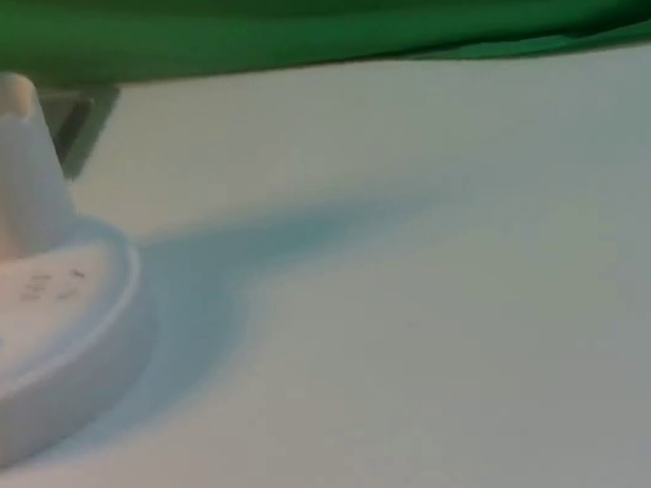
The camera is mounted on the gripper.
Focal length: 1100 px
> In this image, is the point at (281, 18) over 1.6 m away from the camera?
Nope.
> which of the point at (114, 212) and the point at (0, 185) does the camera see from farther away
The point at (114, 212).
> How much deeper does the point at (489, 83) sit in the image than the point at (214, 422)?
0.194 m.
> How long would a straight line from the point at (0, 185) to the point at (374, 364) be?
0.156 m.
